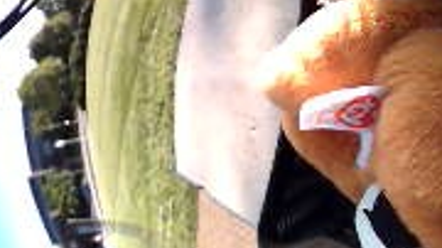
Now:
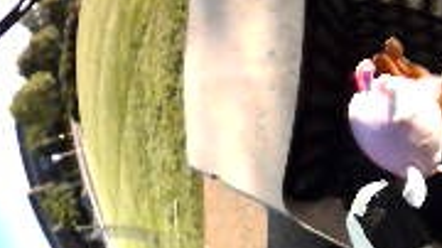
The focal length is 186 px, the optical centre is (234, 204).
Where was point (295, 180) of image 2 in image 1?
[278, 214]
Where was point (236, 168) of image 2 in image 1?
[223, 181]
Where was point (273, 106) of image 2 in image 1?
[266, 116]
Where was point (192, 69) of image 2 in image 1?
[185, 68]
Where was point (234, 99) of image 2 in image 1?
[225, 104]
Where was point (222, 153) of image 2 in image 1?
[209, 163]
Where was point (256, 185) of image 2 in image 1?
[243, 202]
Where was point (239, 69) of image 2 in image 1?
[232, 70]
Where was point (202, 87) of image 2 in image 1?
[193, 87]
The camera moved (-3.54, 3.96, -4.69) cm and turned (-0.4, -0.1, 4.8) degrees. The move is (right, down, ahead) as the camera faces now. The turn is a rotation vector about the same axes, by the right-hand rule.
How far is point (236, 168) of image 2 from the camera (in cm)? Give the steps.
In image 1: (223, 181)
Lens distortion: small
Without the rotation = (223, 181) rotated by (0.4, 0.1, -4.8) degrees = (221, 181)
Parallax in x = 221 - 236 = -15 px
Pixels from centre = 221 - 234 = -13 px
Depth = (focal length * move right - pixels from centre * move ahead) / parallax = (186 * (-3.54) - (-13) * (-4.69)) / (-15) = (-658.44 - 60.97) / (-15) = -719.41 / (-15) = 48.0 cm
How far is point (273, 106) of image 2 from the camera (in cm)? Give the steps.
In image 1: (266, 116)
Lens distortion: too large to triangulate
Estimated depth ~ 33.8 cm
